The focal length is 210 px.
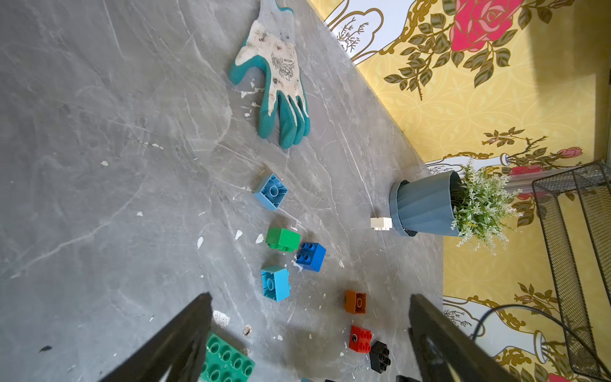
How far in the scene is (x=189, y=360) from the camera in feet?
0.27

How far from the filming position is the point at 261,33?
11.96 inches

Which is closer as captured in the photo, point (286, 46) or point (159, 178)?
point (159, 178)

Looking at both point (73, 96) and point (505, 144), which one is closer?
point (73, 96)

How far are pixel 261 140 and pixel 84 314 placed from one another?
0.758 feet

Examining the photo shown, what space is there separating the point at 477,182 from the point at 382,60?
0.33 m

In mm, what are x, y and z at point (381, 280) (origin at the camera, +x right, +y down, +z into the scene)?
(157, 187, 449)

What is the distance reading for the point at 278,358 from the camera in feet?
0.88

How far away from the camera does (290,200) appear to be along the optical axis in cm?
31.9

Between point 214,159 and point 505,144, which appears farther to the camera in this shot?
point 505,144

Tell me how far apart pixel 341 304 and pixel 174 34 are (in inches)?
16.67

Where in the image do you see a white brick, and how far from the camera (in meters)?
[381, 223], 0.433 meters

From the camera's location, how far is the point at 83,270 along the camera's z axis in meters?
0.17

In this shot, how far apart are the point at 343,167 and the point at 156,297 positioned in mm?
331

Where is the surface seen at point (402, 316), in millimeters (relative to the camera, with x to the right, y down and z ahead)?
(217, 278, 483)

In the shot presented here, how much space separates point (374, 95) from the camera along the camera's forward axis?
54.6 centimetres

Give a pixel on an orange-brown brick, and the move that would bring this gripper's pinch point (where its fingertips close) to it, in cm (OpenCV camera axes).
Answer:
(355, 301), offset (8.1, 13.0, 25.8)

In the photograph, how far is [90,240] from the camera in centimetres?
17.5

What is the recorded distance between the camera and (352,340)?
0.36 meters

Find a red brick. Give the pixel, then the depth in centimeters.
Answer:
(360, 337), 35.0 centimeters

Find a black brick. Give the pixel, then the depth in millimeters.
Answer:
[379,356], 377 millimeters
